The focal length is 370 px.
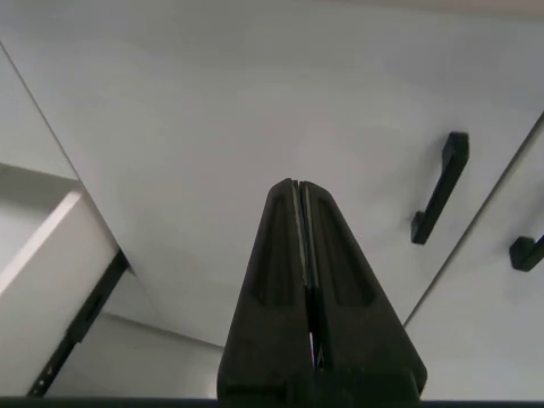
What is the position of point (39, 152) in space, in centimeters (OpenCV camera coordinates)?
(-24.7, -5.5, 39.1)

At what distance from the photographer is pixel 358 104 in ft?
0.828

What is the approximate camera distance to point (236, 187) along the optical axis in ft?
1.163

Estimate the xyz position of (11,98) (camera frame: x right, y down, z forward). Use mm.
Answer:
(-237, -97, 335)

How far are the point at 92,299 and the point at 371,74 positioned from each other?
18.18 inches

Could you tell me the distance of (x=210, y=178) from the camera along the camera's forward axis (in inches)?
13.93

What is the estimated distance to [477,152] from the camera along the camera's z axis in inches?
10.29

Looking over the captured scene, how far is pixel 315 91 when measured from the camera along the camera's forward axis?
252 millimetres

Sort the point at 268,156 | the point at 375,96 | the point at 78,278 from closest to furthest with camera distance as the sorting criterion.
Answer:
the point at 375,96 → the point at 268,156 → the point at 78,278

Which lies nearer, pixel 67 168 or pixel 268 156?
pixel 268 156

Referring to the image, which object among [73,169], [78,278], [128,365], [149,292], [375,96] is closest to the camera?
[375,96]

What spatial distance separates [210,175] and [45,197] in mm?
415

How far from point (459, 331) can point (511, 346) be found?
0.198ft

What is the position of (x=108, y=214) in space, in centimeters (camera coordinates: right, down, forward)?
(-20.0, 1.3, 45.2)

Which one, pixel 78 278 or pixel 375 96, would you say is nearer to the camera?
pixel 375 96

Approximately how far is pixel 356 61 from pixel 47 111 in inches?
10.97

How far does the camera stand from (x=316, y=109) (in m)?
0.264

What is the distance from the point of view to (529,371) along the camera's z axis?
46.8cm

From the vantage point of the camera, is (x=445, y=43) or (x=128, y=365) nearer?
(x=445, y=43)

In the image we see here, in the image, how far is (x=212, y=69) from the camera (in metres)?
0.258

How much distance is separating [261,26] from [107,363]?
80.5cm

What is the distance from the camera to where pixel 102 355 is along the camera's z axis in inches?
31.67

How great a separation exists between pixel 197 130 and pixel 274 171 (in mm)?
74
